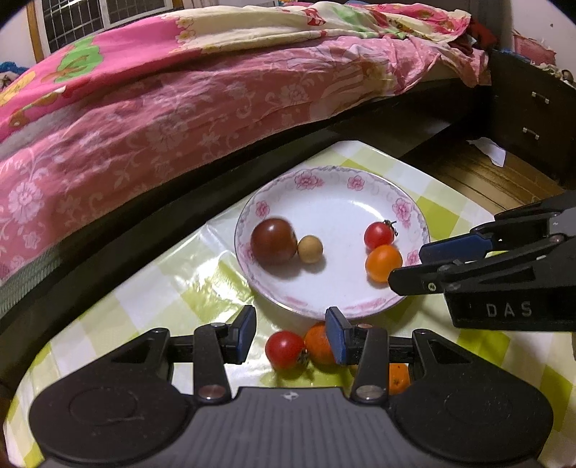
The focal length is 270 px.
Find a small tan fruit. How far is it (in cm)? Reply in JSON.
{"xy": [310, 248], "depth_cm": 23.8}
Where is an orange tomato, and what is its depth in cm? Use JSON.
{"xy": [383, 263], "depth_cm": 21.9}
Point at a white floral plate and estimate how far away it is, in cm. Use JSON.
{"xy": [335, 202], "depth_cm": 29.8}
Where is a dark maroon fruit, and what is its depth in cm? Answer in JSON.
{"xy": [274, 242], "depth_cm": 22.9}
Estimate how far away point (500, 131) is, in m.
0.918
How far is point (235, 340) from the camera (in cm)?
10.9
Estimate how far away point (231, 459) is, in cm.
3.7
